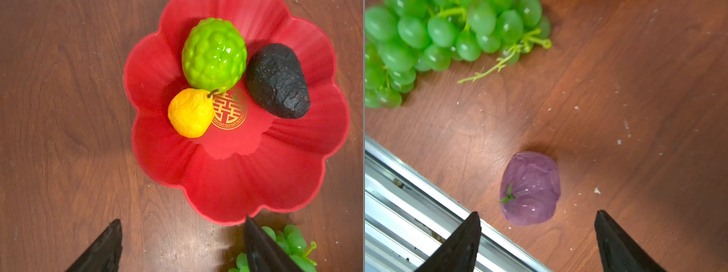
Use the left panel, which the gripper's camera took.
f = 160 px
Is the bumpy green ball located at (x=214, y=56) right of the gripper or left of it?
right
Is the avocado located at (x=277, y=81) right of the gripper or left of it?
right
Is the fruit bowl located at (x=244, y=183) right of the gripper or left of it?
right
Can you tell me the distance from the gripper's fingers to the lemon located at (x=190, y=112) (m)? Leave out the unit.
0.103
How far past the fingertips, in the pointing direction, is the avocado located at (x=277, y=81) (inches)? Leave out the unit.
4.7
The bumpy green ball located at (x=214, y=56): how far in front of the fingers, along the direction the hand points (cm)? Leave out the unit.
11.6
